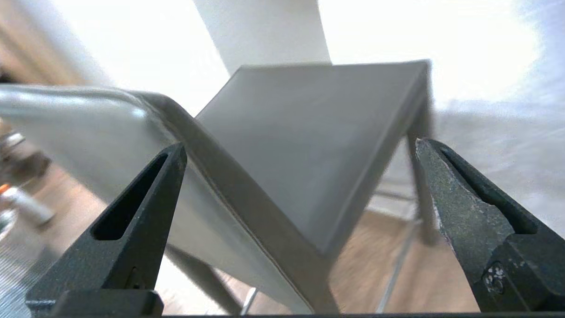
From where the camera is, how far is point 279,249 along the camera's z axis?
25.8cm

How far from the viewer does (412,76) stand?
0.47 meters

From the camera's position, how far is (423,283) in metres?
0.76

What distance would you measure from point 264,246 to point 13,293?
3.453 feet

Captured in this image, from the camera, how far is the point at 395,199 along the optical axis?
3.156 ft

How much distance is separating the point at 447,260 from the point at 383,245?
164 millimetres

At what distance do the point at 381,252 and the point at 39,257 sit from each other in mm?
1128

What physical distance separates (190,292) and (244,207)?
34.15 inches

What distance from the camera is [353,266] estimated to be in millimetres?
849

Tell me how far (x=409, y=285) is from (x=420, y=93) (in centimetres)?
52.4

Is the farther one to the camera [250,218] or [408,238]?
[408,238]

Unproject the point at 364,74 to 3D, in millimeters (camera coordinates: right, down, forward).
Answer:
(139, -144, 518)

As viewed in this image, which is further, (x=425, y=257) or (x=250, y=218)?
(x=425, y=257)

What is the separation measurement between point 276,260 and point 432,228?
0.73 m

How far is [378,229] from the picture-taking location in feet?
2.97

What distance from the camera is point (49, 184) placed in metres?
1.83

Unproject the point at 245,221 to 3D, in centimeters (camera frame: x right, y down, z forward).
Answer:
(-2.8, 4.7, 22.6)

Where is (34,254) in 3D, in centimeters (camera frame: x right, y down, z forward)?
(-83.2, 32.1, 99.8)

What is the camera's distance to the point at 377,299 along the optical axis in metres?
0.77

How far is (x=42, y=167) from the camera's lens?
2.02 metres
